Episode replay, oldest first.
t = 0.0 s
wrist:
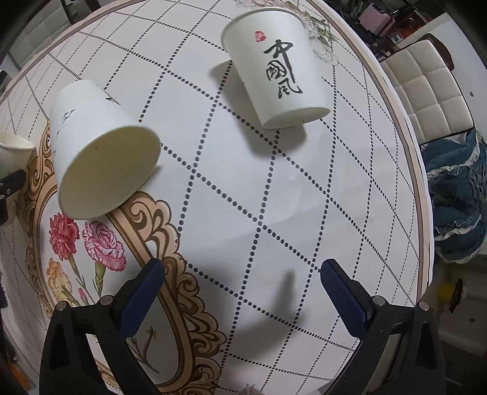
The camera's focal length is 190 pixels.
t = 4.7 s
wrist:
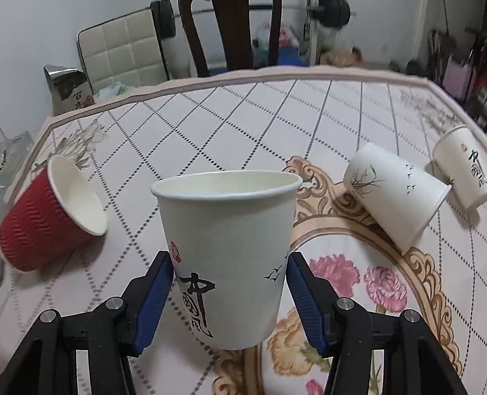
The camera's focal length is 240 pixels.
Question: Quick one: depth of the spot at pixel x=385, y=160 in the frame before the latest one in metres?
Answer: Roughly 0.173 meters.

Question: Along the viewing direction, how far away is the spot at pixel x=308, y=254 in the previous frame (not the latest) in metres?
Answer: Roughly 0.150 meters.

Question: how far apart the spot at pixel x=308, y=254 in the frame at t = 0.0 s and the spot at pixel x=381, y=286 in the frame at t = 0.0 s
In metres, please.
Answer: Roughly 0.133 meters.

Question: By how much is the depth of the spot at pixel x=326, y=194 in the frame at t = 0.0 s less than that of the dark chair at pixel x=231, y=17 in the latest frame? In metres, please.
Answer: 0.605 meters.

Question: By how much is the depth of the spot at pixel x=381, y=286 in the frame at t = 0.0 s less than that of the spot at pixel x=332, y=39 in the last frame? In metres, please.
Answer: 1.356 meters.

